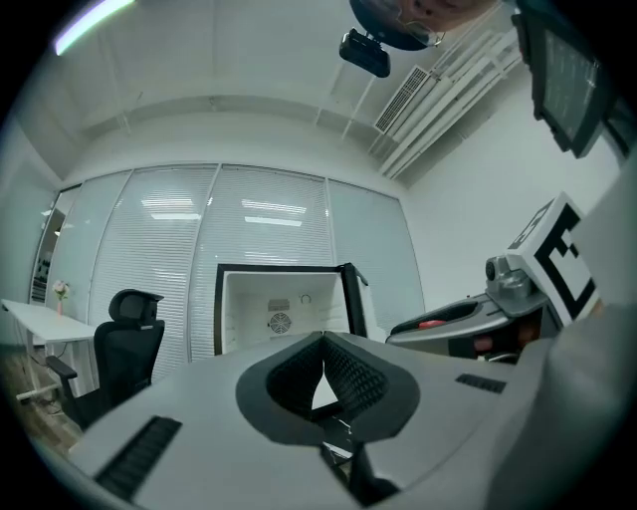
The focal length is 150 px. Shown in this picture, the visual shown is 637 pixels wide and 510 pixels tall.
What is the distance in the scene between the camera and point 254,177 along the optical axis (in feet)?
4.093

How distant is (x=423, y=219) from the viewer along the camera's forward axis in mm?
1728

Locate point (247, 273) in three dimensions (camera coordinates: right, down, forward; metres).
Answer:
(-0.216, 0.046, 0.410)

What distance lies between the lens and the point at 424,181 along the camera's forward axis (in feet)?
5.601

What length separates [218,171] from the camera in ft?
3.725

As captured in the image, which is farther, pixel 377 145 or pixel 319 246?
pixel 377 145

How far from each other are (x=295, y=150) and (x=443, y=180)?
5.984ft

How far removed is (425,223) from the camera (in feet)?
5.569

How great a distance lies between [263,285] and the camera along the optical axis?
1.740 feet

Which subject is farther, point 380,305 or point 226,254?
point 380,305

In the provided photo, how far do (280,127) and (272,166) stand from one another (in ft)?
2.632

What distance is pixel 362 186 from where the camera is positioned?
1.666m

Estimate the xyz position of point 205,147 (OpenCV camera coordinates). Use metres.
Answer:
(-1.223, -1.159, 1.140)

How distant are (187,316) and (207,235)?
59.2 cm

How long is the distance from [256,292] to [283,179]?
1188 mm

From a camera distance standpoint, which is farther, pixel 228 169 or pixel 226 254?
pixel 228 169

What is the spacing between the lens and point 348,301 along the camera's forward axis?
0.493 metres

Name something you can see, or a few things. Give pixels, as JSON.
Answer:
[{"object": "soda bottle", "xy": [433, 324]}]
